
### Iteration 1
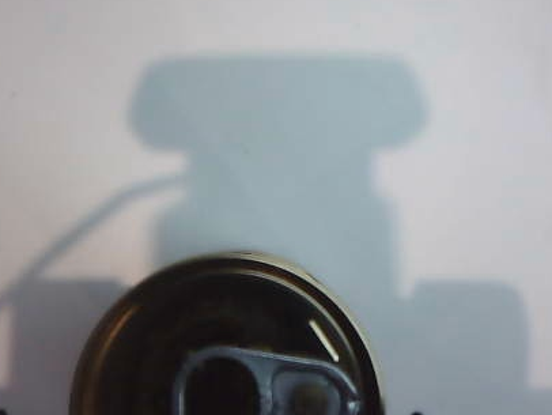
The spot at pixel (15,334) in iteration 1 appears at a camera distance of 0.178 m.

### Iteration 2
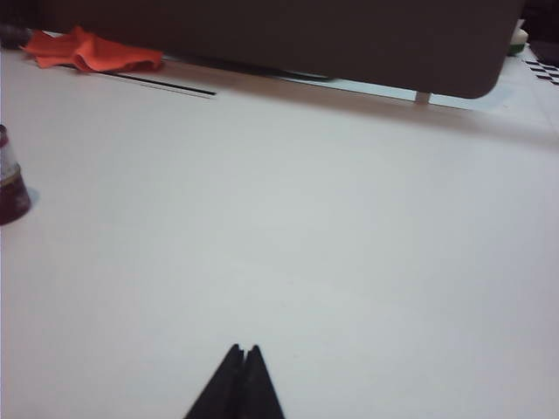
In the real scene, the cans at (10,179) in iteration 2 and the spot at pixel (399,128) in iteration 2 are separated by 0.473 m, point to point.
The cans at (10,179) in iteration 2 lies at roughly 0.339 m from the camera.
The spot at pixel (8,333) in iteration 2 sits 0.254 m from the camera.
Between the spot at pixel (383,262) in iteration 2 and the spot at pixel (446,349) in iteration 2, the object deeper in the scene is the spot at pixel (383,262) in iteration 2.
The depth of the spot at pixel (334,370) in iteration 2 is 0.247 m.
